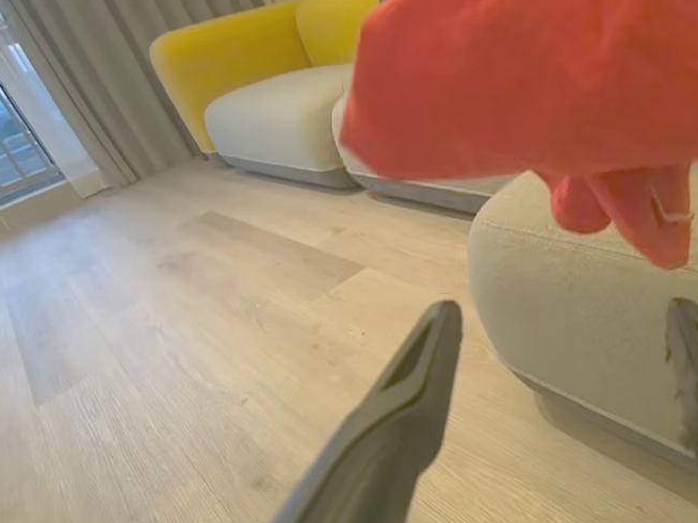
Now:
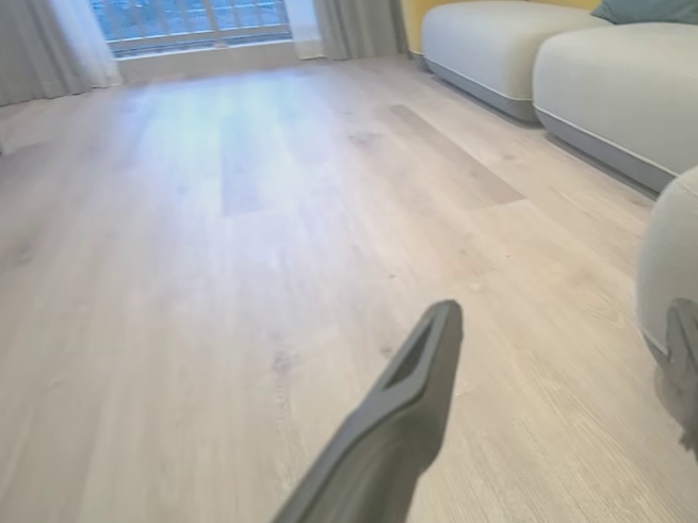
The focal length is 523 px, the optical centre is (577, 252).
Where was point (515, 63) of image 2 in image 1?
[314, 133]
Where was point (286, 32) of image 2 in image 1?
[55, 175]
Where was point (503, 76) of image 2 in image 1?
[306, 149]
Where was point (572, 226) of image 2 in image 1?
[423, 278]
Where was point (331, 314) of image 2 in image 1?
[188, 468]
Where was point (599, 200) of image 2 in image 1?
[443, 243]
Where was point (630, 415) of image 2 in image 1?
[523, 446]
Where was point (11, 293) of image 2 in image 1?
out of view
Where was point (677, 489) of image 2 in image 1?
[582, 498]
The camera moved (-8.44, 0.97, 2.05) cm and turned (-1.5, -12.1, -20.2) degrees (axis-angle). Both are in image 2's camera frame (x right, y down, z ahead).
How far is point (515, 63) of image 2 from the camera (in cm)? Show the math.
In image 1: (314, 133)
Lens distortion: small
Corrected for the turn = (314, 133) rotated by (1.5, 12.1, 20.2) degrees = (492, 67)
Disparity in x = 492 − 515 = -23 px
Pixels from centre = 492 − 577 = -85 px
Depth = (focal length × move right − pixels from centre × move ahead) ÷ disparity = (523 × (-8.44) − (-85) × 2.05) ÷ (-23) = (-4414.12 − (-174.25)) ÷ (-23) = -4239.87 ÷ (-23) = 184.3 cm
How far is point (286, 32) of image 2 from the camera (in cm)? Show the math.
In image 1: (55, 175)
Lens distortion: too large to triangulate
Estimated depth ≈ 327.1 cm
